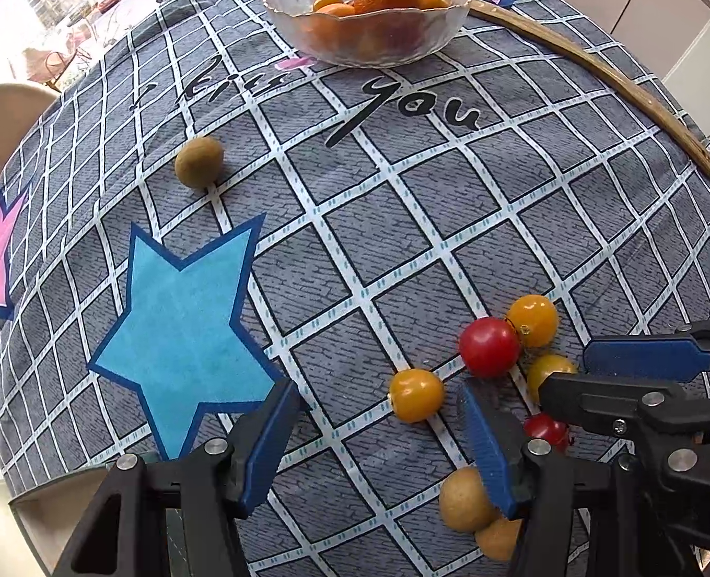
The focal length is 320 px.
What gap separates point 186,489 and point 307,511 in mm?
75

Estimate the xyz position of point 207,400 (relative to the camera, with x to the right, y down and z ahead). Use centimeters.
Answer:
(-6.6, 4.8, 12.5)

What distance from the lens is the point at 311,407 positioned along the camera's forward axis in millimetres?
121

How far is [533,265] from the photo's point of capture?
12.3 cm

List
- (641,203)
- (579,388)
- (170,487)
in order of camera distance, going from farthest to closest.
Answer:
1. (641,203)
2. (579,388)
3. (170,487)

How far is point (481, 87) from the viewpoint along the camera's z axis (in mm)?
147

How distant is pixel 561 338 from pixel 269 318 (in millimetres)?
125

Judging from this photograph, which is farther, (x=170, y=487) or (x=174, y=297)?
(x=174, y=297)

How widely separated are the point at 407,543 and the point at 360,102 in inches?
8.29

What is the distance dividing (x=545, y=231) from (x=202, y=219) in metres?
0.163

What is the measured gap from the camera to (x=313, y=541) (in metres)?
0.107

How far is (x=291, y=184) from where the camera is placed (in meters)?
0.144

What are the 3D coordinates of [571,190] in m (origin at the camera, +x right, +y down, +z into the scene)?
(0.108, -0.051, 0.131)

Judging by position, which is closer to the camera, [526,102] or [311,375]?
[311,375]

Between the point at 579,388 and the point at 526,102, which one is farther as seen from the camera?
the point at 526,102

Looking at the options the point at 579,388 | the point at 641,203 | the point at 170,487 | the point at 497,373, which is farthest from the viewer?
the point at 641,203

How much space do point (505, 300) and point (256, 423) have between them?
0.341ft

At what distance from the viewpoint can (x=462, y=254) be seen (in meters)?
0.127

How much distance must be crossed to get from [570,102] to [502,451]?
202 mm

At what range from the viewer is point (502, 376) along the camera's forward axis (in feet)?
0.381

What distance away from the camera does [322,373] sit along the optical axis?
12.4 cm

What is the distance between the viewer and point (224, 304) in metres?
0.134

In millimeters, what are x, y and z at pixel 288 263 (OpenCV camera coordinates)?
(-28, -10, 135)
